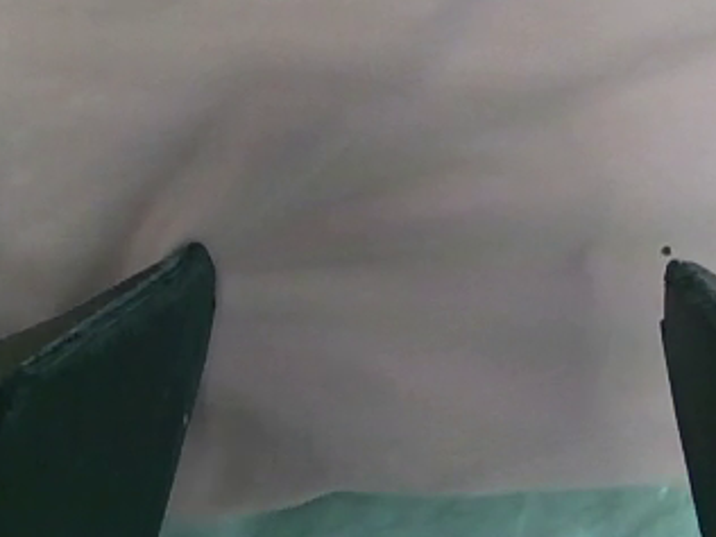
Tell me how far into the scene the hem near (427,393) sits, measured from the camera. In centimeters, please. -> Depth: 18.1 cm.
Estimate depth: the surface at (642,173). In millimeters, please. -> Somewhere near 189 mm.
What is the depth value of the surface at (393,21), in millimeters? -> The surface at (393,21) sits about 161 mm away.
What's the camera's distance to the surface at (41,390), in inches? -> It's about 3.9 in away.
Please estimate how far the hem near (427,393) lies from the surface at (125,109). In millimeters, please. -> Best guess: 80 mm.
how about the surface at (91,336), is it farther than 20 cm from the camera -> No
